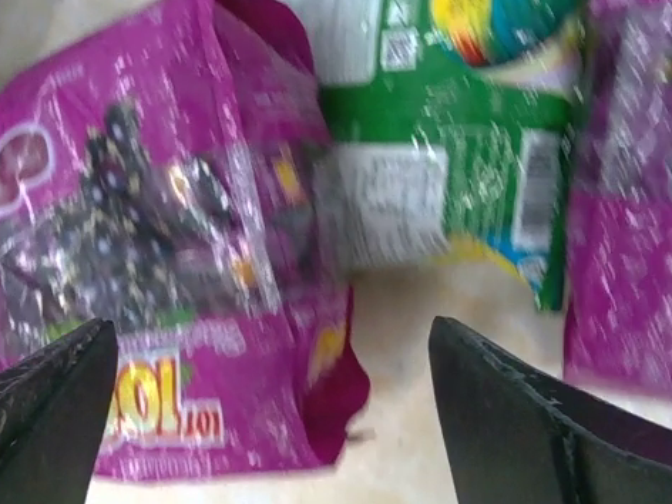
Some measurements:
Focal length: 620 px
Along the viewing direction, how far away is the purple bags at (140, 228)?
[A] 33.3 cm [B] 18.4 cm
B
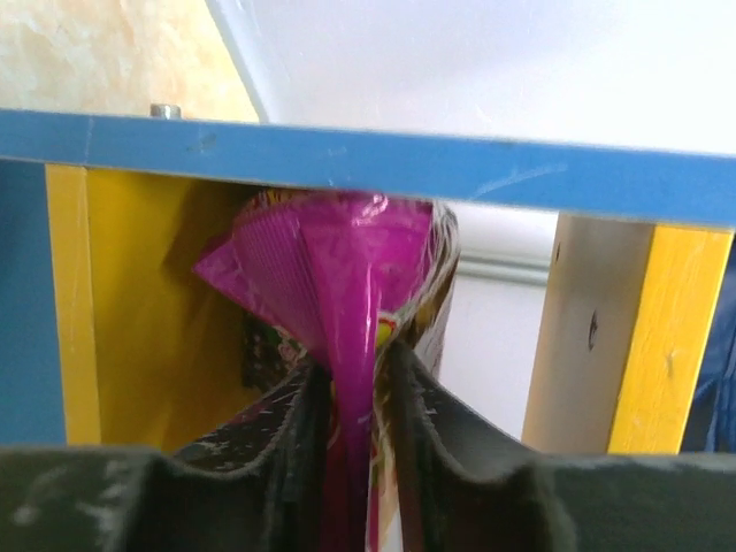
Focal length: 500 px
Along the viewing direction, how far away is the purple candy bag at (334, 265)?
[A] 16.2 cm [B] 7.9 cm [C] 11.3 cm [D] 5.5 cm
C
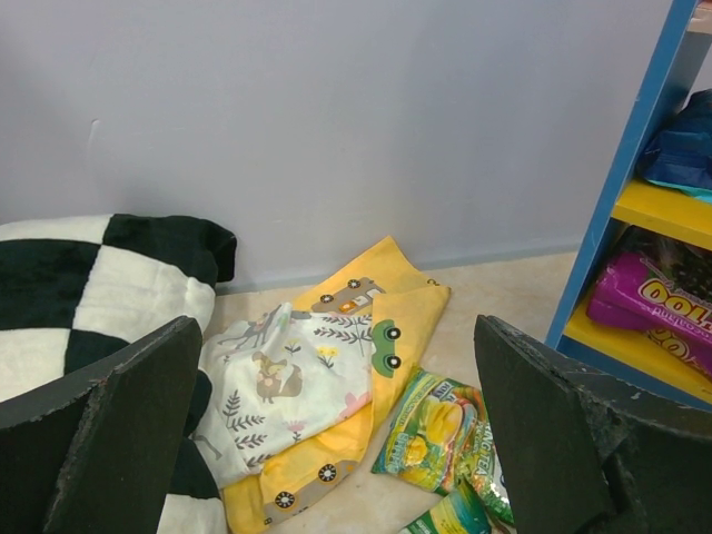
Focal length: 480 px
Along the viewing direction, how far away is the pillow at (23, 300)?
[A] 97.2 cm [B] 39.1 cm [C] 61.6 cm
B
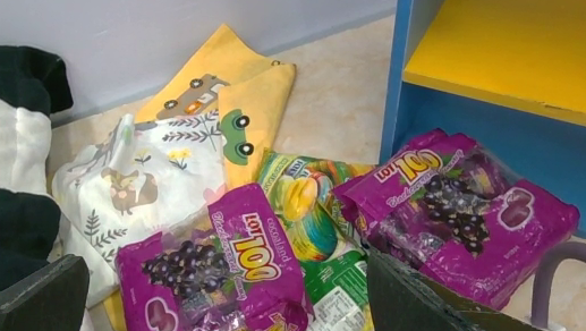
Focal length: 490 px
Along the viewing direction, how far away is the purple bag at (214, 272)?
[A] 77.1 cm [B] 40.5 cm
B
